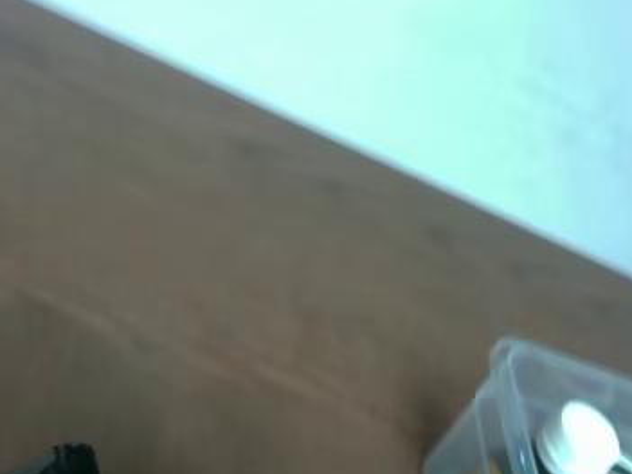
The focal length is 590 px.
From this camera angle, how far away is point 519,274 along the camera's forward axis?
562mm

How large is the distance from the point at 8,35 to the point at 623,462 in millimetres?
558

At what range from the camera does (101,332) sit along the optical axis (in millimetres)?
324

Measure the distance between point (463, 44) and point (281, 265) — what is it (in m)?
0.271

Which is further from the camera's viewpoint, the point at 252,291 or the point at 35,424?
the point at 252,291

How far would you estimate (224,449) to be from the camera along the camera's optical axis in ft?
0.976

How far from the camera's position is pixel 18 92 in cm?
46.0

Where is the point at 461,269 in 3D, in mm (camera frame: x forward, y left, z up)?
(525, -134, -30)

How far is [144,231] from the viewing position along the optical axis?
0.397 m

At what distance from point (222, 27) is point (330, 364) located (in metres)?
0.340

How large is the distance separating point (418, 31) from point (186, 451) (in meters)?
0.407

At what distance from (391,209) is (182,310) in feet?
0.852

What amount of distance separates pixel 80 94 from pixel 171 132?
7.5 centimetres

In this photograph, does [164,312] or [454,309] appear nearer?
[164,312]

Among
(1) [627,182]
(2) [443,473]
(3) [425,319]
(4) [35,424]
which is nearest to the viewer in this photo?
(4) [35,424]

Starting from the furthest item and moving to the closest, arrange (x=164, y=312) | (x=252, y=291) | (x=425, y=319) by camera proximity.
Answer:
(x=425, y=319) → (x=252, y=291) → (x=164, y=312)

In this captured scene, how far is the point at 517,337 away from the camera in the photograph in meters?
0.479

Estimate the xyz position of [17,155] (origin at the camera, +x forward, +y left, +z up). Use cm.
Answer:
(40.5, 19.6, 5.3)

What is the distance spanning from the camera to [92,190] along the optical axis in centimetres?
40.8

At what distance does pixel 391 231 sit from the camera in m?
0.524

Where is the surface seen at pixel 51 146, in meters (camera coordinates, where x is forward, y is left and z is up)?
(0.425, 0.183, 0.062)

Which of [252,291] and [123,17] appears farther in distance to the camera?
[123,17]

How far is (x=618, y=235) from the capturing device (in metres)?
0.615
